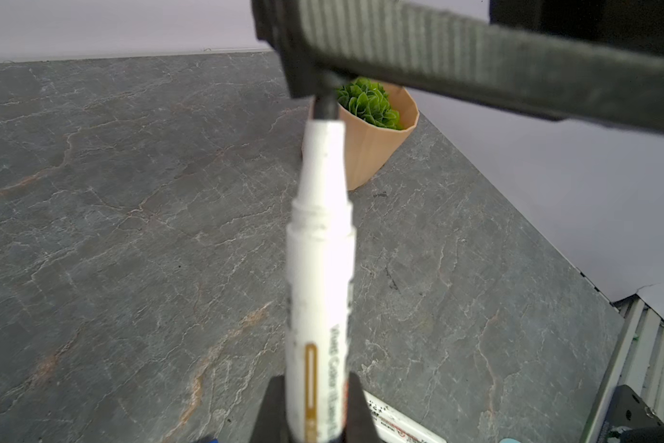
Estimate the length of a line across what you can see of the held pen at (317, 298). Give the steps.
Actual size ≈ 1.2 cm
Edges: (287, 298), (350, 299)
Size in pixels = √((350 - 287)² + (299 - 298)²) = 63 px
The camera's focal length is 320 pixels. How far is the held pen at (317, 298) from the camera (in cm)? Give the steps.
Depth = focal length · actual size / size in pixels = 320 · 1.2 / 63 = 6.1 cm
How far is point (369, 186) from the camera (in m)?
0.49
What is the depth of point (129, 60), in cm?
47.3
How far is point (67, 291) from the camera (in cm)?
27.9
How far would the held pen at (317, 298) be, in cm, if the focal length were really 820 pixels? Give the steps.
Depth = focal length · actual size / size in pixels = 820 · 1.2 / 63 = 15.6 cm
